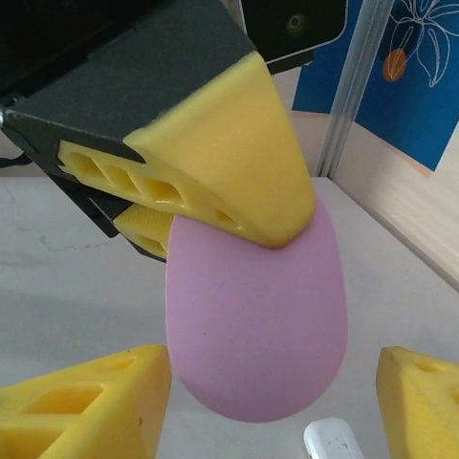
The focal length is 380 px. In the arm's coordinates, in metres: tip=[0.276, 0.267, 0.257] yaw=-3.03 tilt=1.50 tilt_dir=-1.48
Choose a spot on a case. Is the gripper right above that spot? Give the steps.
Case: at (256, 316)
Where the gripper would land: (274, 363)
Error right in the picture ≈ -0.009 m
Error up in the picture ≈ -0.005 m (as if seen from straight overhead; perspective puts the point's pixel above the landing spot)
Picture right, in the arm's axes = (cos(yaw), sin(yaw)) = (cos(-3.03), sin(-3.03)) = (-0.994, -0.111)
Picture up, in the arm's axes = (-sin(yaw), cos(yaw)) = (0.111, -0.994)
Move = error right × picture right + error up × picture up = -0.009 × (-0.994, -0.111) + (-0.005) × (0.111, -0.994) = (0.008, 0.006) m
Target = tip + move = (0.276, 0.267) + (0.008, 0.006) = (0.284, 0.273) m
Distance to move = √(0.008² + 0.006²) = 0.010 m
Lined up (within 0.02 m)? 0.010 < 0.02, so yes
